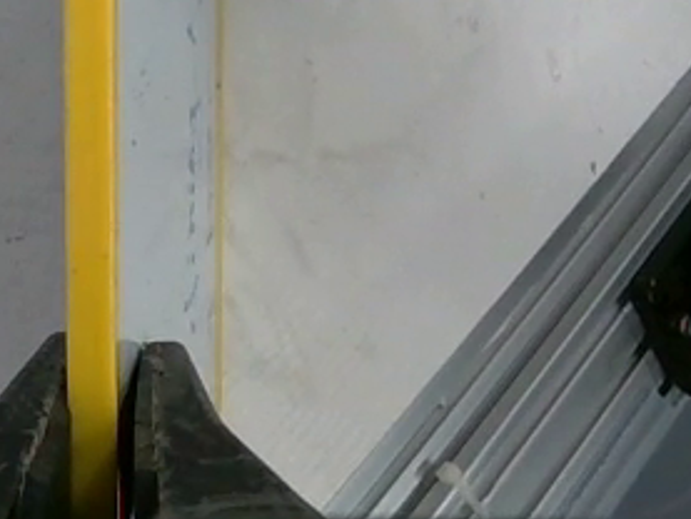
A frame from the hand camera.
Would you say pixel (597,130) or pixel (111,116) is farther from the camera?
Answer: pixel (597,130)
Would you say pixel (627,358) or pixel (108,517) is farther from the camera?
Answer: pixel (627,358)
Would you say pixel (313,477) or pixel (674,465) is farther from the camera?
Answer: pixel (674,465)
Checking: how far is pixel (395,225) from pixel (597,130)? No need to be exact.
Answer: roughly 0.13m
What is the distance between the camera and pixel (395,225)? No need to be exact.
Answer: roughly 0.38m
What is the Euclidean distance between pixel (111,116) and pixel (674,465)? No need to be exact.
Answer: roughly 0.47m
